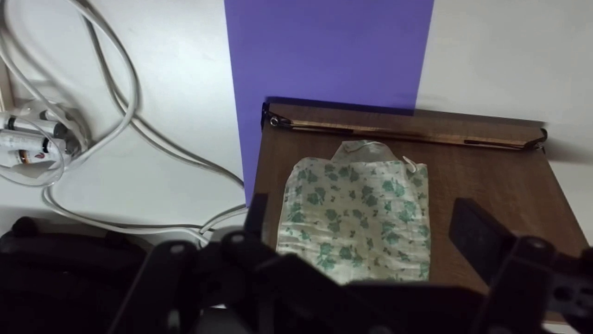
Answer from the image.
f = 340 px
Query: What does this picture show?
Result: A dark gripper reaches over a brown board holding a floral-patterned cloth, with a purple sheet behind it and white cables to the left on a pale surface.
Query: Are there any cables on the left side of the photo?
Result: Yes, there are pale cables looping across the left side.
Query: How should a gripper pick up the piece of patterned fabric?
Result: Pinch a raised fold or an edge of the fabric gently and lift it slowly.
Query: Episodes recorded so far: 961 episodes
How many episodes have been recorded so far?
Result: So far, 961 episodes have been recorded.
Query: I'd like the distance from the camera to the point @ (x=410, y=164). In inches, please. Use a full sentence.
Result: The distance between the lens and the point @ (x=410, y=164) is 15.5 inches.
